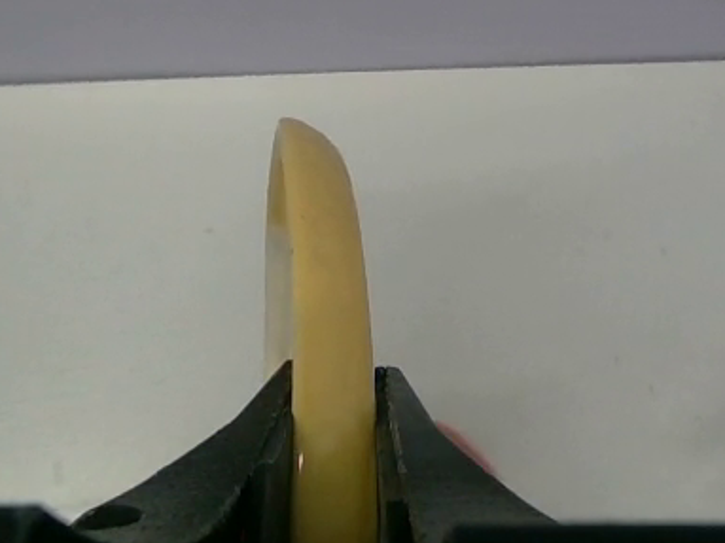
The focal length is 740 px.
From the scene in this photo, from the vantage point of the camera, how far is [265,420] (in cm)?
10.8

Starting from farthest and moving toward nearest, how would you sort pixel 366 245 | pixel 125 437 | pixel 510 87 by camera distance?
1. pixel 510 87
2. pixel 366 245
3. pixel 125 437

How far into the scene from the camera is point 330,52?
2.127ft

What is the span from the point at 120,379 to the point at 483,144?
1.215 feet

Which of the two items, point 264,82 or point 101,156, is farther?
point 264,82

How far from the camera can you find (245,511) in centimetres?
7.7

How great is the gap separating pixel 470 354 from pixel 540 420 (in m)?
0.07

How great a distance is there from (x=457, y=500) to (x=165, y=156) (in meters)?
0.57

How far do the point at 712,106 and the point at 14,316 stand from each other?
2.204 ft

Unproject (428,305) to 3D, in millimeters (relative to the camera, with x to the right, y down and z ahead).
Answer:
(54, 28, 601)

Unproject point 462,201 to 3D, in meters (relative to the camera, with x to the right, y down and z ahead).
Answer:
(0.087, -0.060, 0.645)

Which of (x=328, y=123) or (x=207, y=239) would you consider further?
(x=328, y=123)

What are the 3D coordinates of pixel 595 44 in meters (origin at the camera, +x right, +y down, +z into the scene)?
(0.223, -0.217, 0.709)

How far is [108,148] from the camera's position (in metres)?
0.60

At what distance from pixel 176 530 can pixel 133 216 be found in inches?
21.50

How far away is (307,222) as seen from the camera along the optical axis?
130mm

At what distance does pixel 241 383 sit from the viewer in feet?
1.80

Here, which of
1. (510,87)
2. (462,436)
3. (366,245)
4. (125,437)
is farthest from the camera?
(510,87)

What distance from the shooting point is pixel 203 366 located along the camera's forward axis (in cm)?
54.9

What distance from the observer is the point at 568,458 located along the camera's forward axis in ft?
1.86

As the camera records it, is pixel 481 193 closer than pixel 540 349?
No

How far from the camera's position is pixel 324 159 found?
14.3 centimetres
